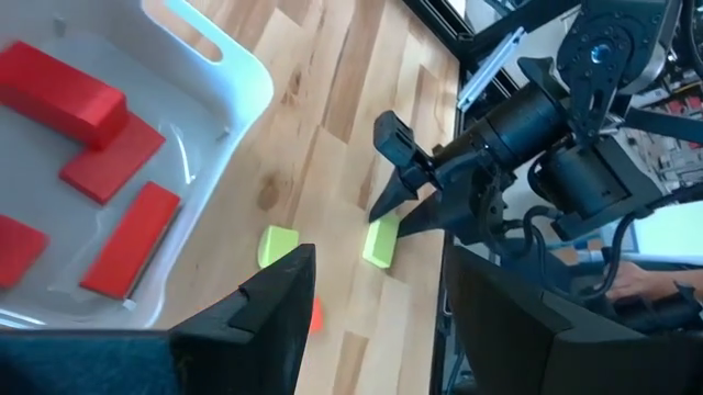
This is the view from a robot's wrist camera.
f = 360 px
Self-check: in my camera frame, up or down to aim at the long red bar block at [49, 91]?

Up.

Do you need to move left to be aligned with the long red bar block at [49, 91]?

Yes.

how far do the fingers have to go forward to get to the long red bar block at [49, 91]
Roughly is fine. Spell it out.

One hundred fifteen millimetres.

